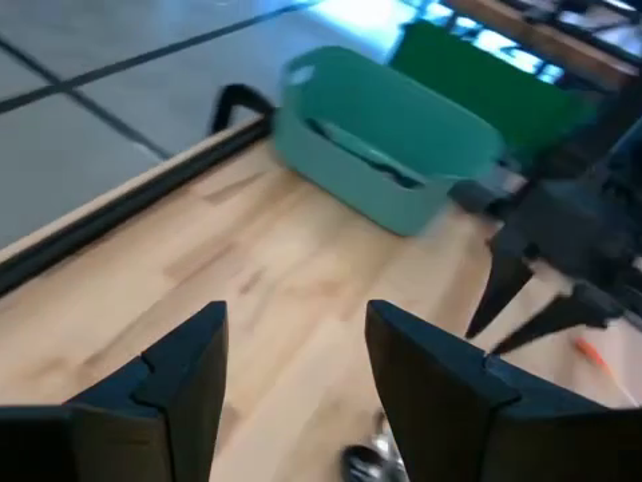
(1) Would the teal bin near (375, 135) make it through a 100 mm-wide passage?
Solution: no
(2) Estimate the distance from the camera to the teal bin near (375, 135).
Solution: roughly 667 mm
